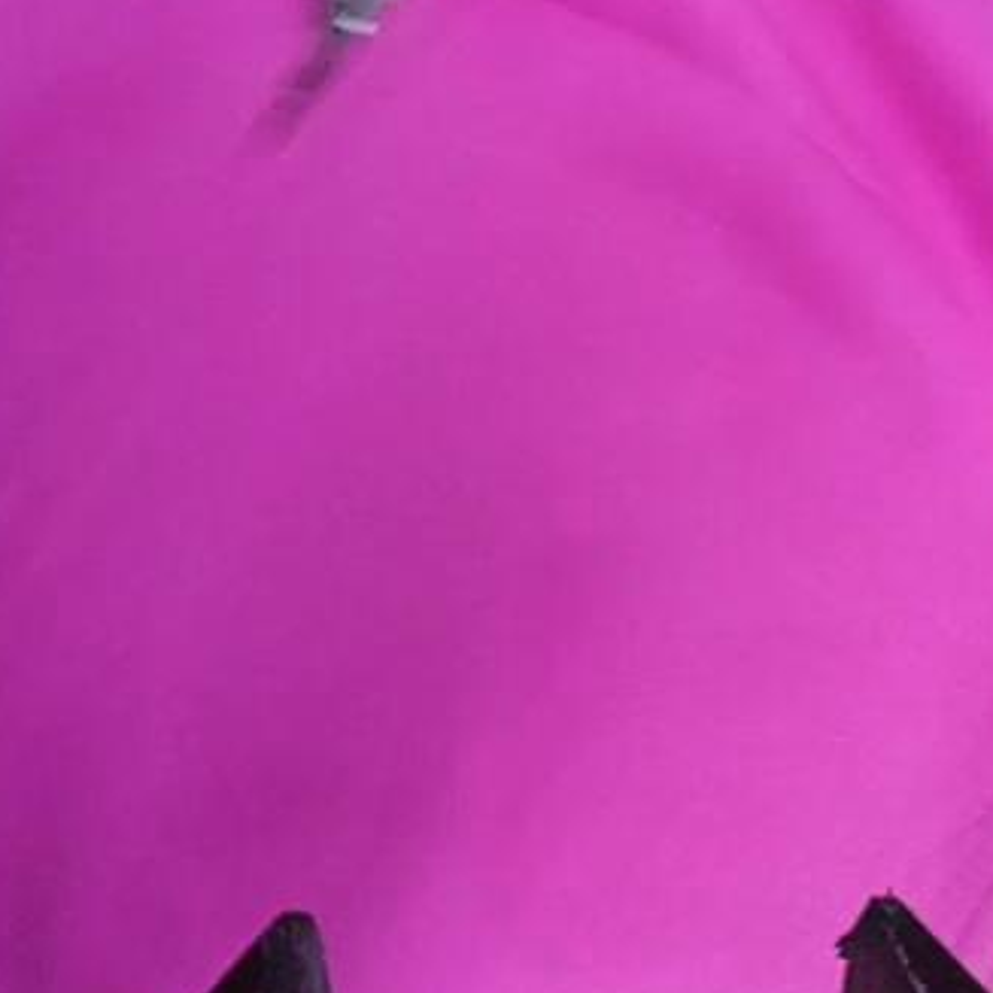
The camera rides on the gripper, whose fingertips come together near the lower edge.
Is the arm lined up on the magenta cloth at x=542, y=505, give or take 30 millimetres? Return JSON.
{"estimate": true}
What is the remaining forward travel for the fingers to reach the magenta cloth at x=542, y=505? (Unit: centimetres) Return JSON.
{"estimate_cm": 11.2}
